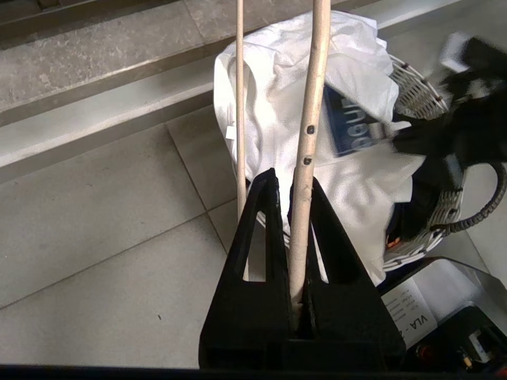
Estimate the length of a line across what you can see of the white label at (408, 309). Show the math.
Actual span: about 10.0 cm
Edge pixels: (396, 286), (422, 337)
Span in the image = sqrt((422 - 396)^2 + (337 - 286)^2) = 57 px
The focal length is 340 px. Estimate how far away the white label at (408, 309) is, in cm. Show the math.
Distance = focal length * actual span / span in the image = 340 * 10.0 / 57 = 59.6 cm
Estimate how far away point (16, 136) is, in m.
0.632
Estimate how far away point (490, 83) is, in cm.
39.4
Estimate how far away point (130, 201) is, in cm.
79.3
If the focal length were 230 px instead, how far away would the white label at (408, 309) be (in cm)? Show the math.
Distance = focal length * actual span / span in the image = 230 * 10.0 / 57 = 40.4 cm
